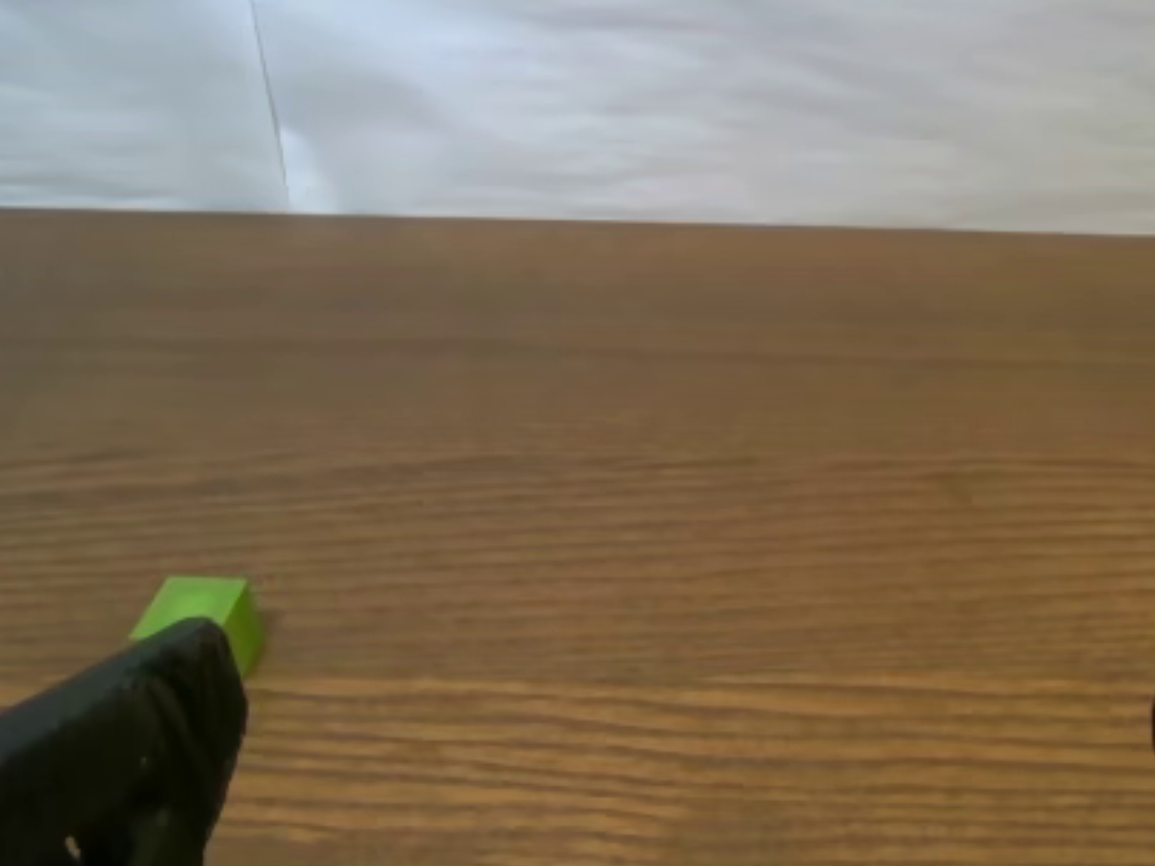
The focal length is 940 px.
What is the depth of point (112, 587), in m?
0.339
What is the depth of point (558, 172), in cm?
62.5
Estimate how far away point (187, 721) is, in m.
0.088
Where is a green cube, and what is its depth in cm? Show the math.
Position in the image: (192, 595)
Opposite edges: (154, 597), (260, 633)
Size in the image = √((260 - 154)² + (633 - 597)²) = 112 px
Physical size ≈ 3.4 cm
Distance from the camera = focal length × physical size / size in the image = 940 × 3.4 / 112 = 28.5 cm
